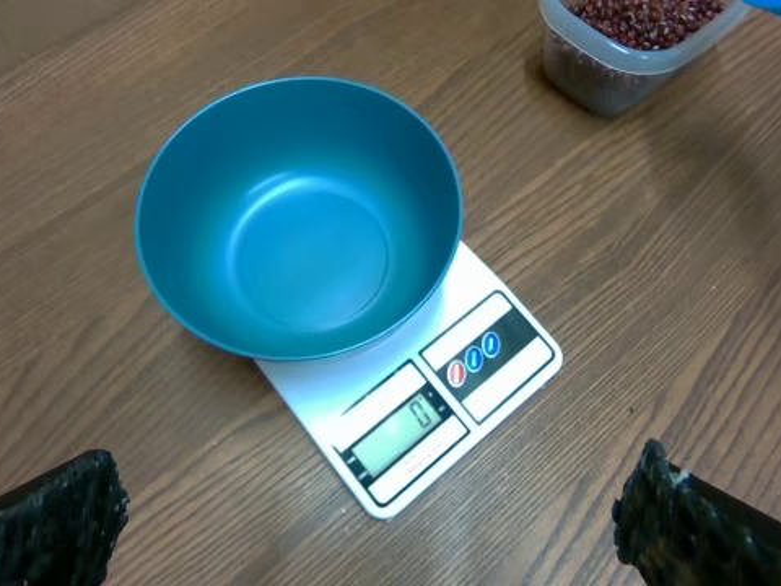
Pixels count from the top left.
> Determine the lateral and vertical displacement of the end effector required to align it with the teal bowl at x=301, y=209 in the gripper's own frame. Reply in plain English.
Shift 51 millimeters to the left and 29 millimeters down.
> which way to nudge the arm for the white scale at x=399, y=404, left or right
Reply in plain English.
Hmm, right.
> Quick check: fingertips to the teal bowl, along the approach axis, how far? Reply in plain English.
Roughly 261 millimeters ahead of the tips.
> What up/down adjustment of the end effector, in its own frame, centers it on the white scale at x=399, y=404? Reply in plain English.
The gripper should go 122 millimeters down.
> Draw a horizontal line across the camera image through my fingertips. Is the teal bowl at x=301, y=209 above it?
Yes.
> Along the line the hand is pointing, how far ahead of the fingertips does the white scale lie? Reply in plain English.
180 millimeters forward.
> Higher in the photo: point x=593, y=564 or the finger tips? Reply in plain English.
The finger tips are higher in the photo.
